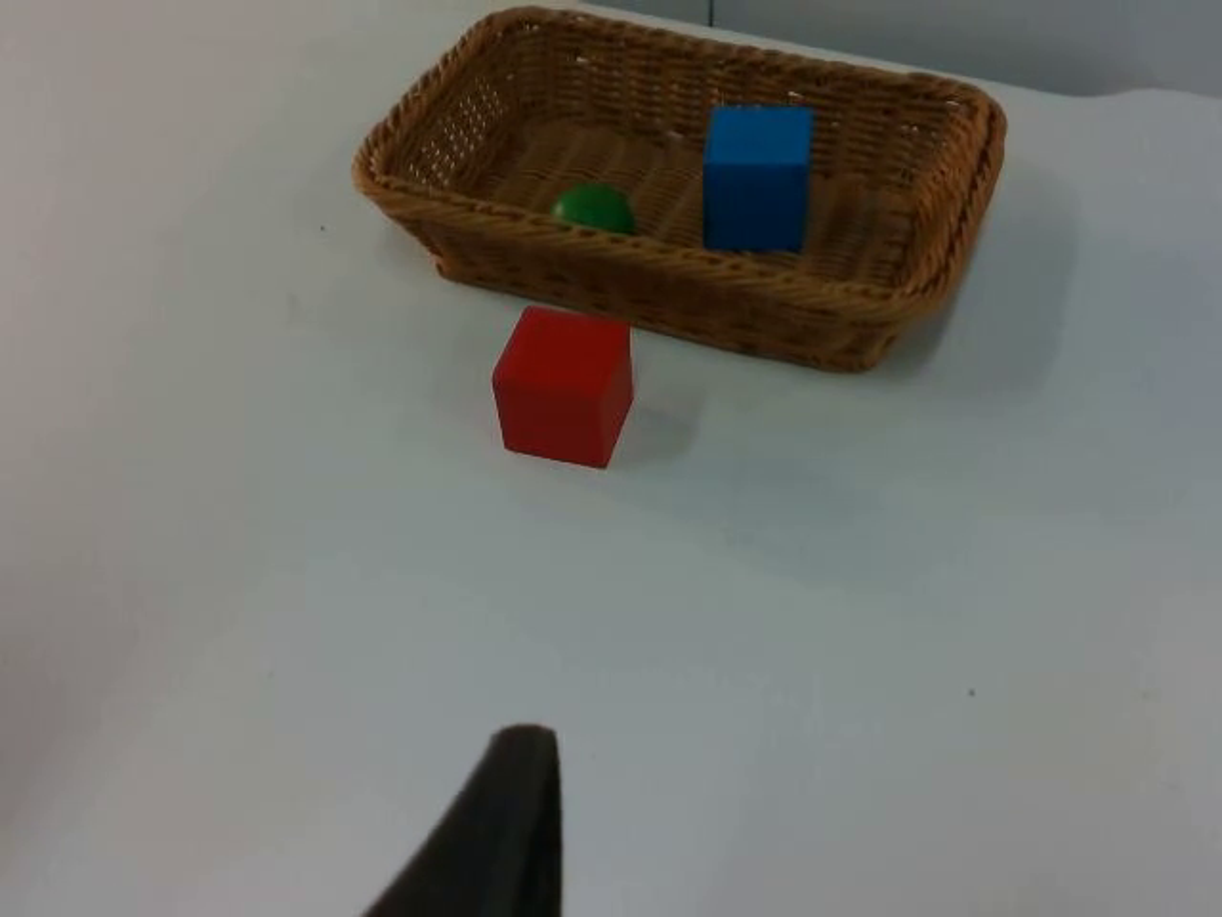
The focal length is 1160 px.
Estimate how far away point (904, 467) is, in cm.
51.5
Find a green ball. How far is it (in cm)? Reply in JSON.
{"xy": [587, 205], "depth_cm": 56.1}
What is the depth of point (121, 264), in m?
0.633
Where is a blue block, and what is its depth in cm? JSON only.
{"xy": [757, 148], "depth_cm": 55.8}
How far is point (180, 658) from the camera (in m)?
0.467
